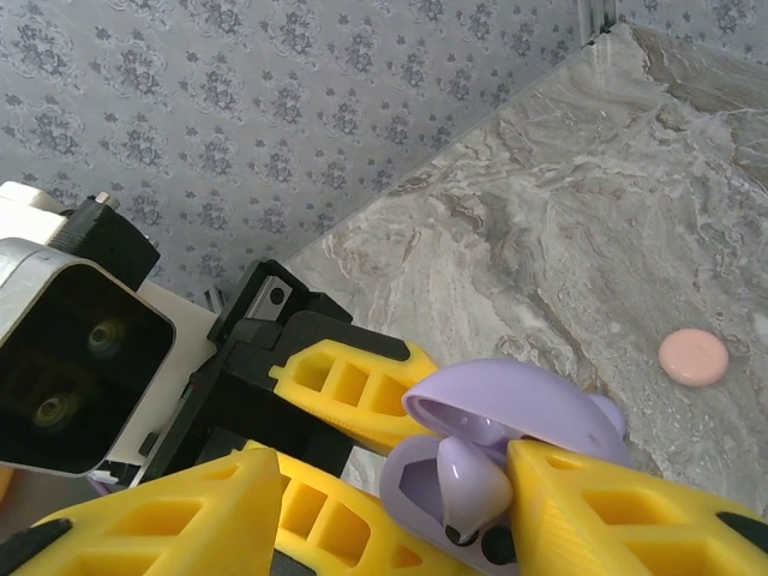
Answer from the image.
### In 3D, how far are the fingertips from the round pink case at (691, 357)?
385mm

### Tell me the distance from the viewpoint to the earbud at (475, 486).
84mm

### The earbud at (475, 486), left of the hand or right of it?
right

